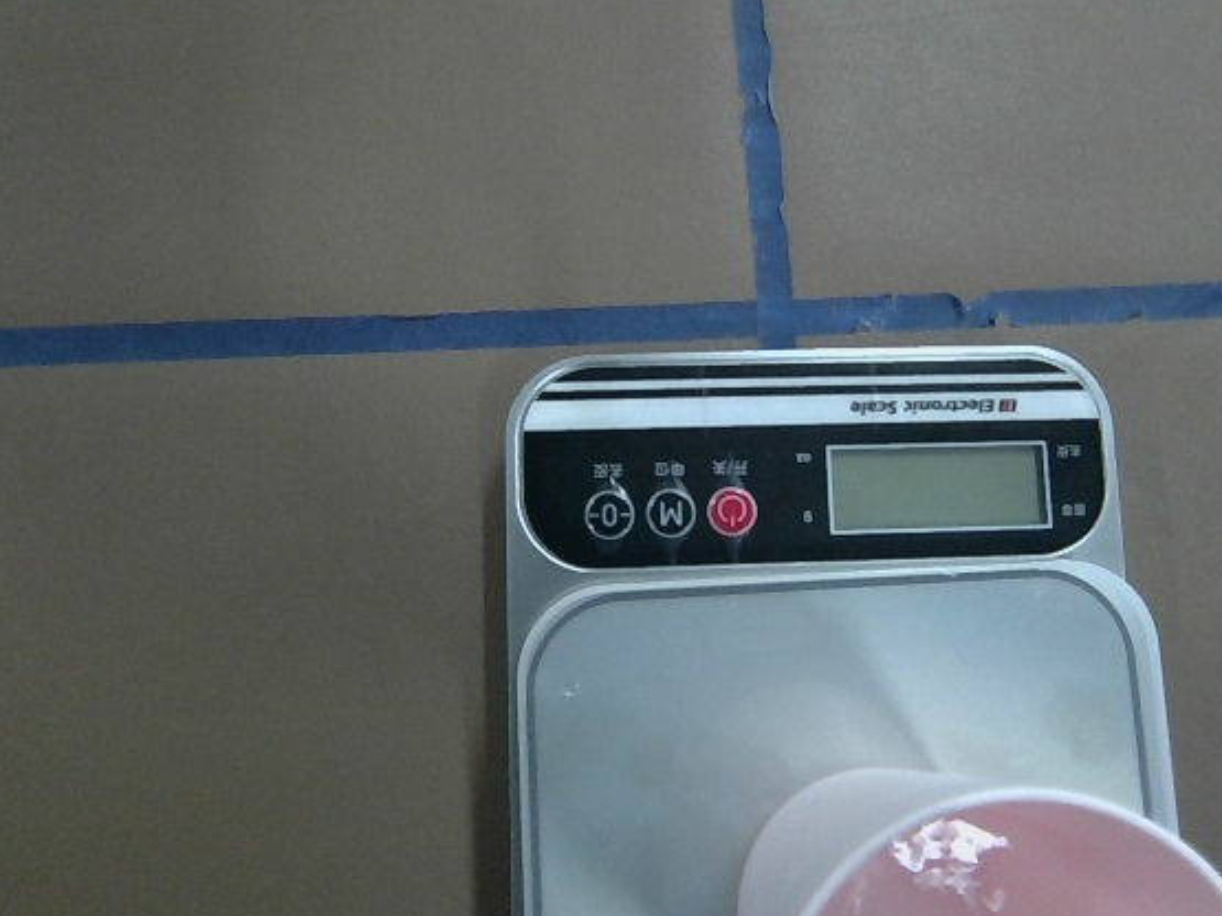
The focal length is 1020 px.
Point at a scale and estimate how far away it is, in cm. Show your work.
Pixel: (798, 569)
Edges: (512, 671), (1156, 656)
Apparent size = √((1156 - 512)² + (671 - 656)²) = 644 px
Physical size ≈ 14.5 cm
Distance from the camera = focal length · physical size / apparent size = 1020 · 14.5 / 644 = 23.0 cm
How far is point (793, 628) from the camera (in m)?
0.230
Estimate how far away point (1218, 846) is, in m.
0.264
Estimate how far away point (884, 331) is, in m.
0.274
